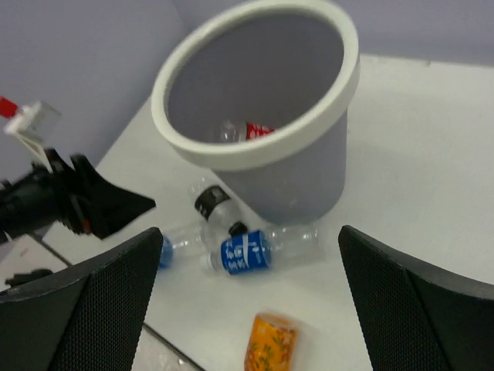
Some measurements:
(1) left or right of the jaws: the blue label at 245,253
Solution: From what I can see, left.
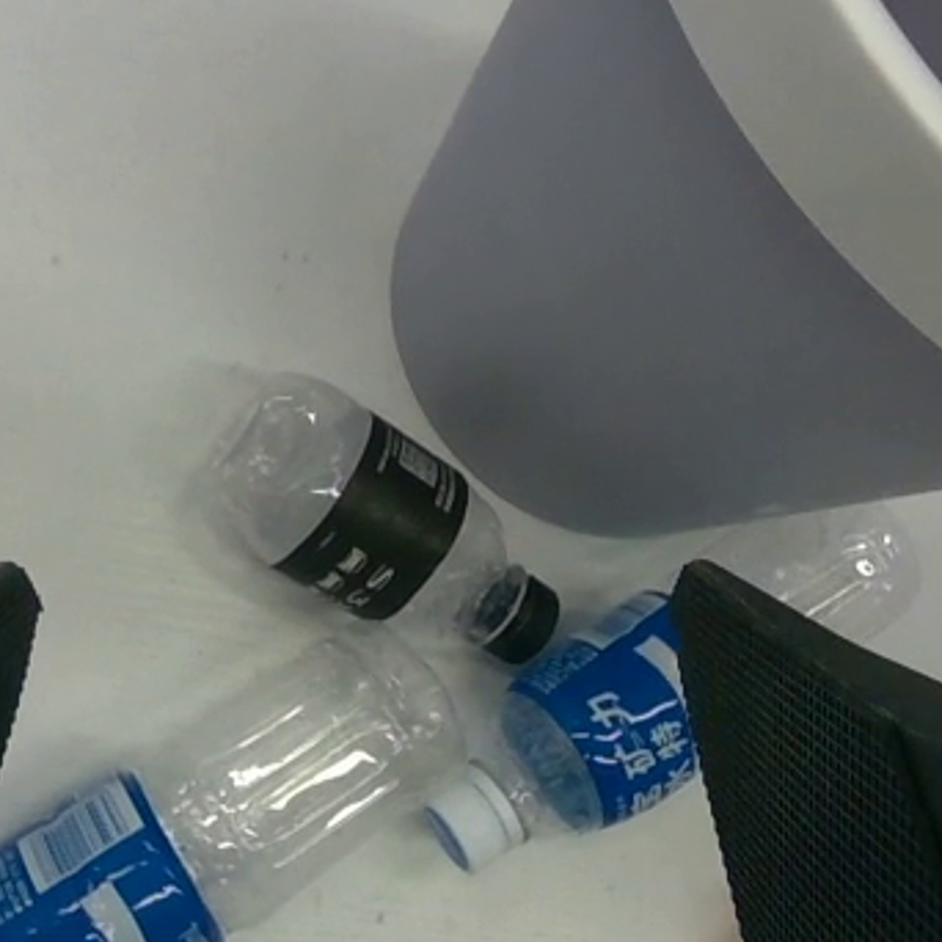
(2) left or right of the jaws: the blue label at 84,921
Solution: From what I can see, left.
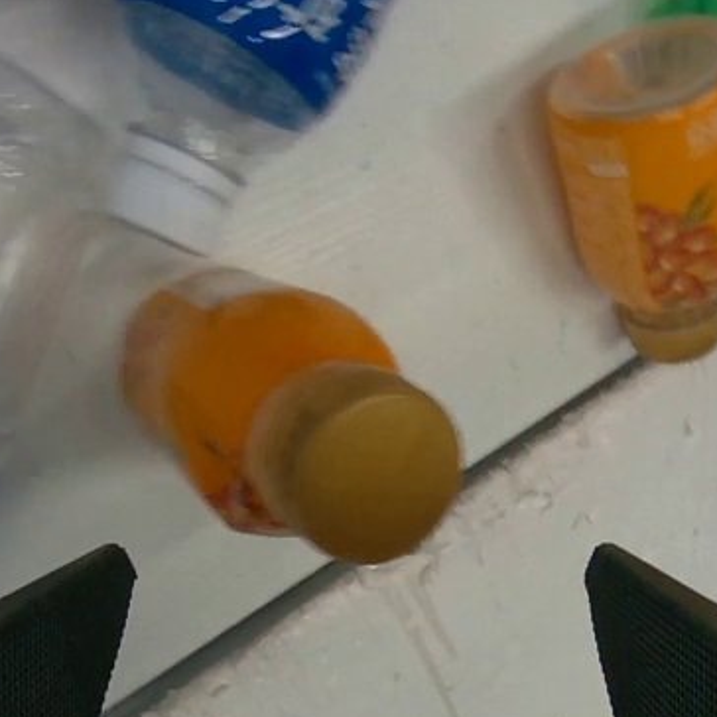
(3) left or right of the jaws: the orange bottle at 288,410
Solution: From what I can see, left.
